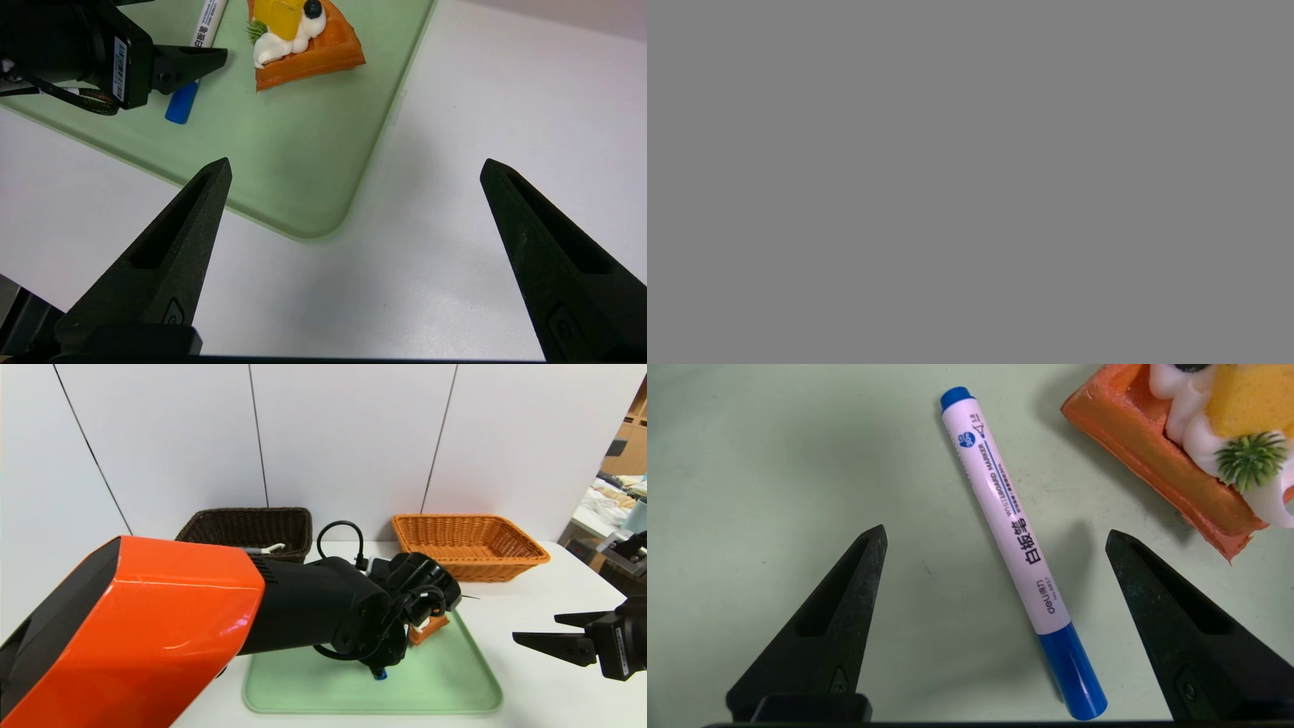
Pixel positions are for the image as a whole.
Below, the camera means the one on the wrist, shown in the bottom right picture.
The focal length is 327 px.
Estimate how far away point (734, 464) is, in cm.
15.6
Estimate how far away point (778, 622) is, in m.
0.156
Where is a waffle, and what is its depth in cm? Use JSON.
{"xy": [1152, 459], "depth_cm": 11.2}
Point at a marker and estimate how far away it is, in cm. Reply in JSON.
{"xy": [1008, 525], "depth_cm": 12.9}
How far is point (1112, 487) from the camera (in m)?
0.141
